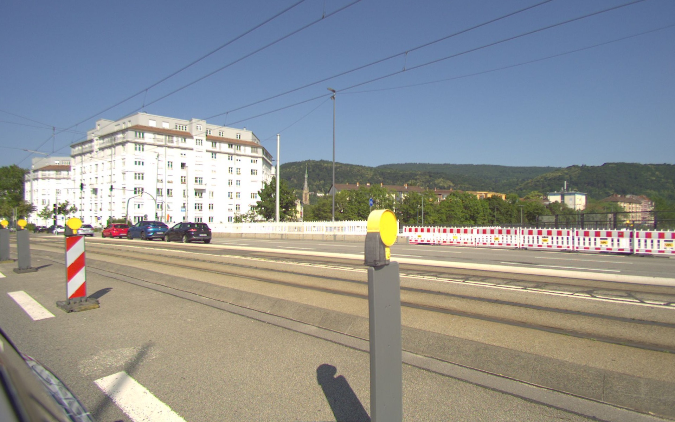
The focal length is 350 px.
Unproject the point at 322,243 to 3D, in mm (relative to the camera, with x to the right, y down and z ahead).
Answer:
(-696, 2308, 24983)

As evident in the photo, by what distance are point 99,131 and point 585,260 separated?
91732 millimetres

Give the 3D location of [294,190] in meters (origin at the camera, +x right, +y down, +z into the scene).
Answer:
(-7.59, -3.74, 69.92)

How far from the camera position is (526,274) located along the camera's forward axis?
800 centimetres

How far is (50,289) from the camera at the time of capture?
7.46 metres

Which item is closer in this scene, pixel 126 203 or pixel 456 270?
pixel 456 270

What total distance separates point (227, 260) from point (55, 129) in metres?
18.3

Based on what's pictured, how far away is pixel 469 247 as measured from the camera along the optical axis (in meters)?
19.8

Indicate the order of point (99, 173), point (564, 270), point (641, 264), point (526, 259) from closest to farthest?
point (564, 270) < point (641, 264) < point (526, 259) < point (99, 173)

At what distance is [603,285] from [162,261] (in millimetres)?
11174

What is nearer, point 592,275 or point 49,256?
point 592,275

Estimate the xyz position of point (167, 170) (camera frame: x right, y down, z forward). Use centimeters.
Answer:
(-3446, -803, 7349)

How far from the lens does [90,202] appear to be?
79656mm

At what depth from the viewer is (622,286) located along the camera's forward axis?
21.1ft

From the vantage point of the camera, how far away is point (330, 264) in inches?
381

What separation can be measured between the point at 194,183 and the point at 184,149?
7.41 meters

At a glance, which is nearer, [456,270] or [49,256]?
[456,270]

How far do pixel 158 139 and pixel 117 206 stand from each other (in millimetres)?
15782

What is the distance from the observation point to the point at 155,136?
72.1 meters

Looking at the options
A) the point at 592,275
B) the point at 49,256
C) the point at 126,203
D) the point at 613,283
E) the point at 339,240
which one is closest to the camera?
the point at 613,283

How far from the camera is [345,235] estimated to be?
2459 cm

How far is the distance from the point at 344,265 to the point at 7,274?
9383 mm

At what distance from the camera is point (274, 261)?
416 inches
